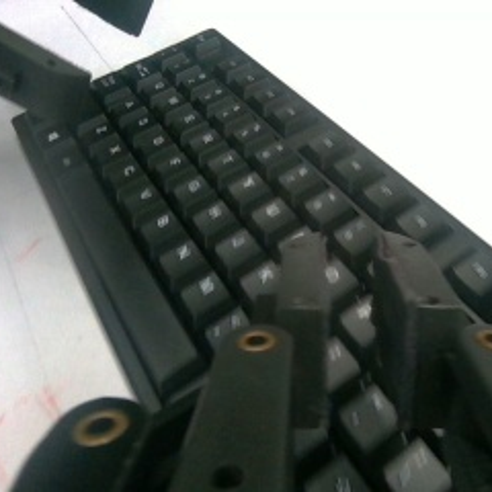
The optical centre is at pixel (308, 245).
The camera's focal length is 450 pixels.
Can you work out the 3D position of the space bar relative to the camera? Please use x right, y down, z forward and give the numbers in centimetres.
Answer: (-4.6, 3.5, 14.5)
